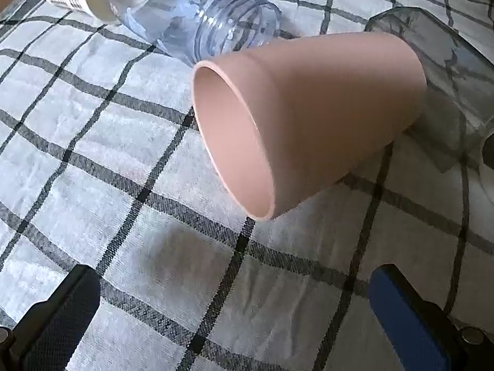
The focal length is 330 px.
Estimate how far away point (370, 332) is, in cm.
13.0
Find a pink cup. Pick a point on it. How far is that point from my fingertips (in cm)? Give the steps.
Where the fingertips would meet: pixel (233, 258), depth ≈ 13.1 cm
Pink cup: pixel (290, 116), depth ≈ 11.0 cm
Forward = object depth − fingertip depth = 11.0 − 13.1 = -2.1 cm
Right of the fingertips ≈ 1.9 cm
Down from the fingertips ≈ -5.4 cm
Distance = √(forward² + right² + down²) = √((-2.1)² + 1.9² + (-5.4)²) = 6.1 cm
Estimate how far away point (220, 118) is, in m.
0.161
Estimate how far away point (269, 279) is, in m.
0.146
